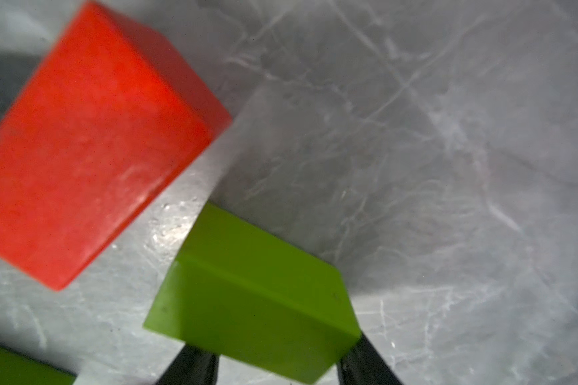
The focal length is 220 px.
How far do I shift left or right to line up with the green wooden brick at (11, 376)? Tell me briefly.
My estimate is 11.8 centimeters to the left.

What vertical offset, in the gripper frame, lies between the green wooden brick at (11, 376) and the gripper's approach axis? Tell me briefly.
Target offset 2.7 centimeters down.

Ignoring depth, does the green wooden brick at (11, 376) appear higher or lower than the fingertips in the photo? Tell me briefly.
In the photo, the green wooden brick at (11, 376) appears lower than the fingertips.

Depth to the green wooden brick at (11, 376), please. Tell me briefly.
It's 10.3 centimeters away.

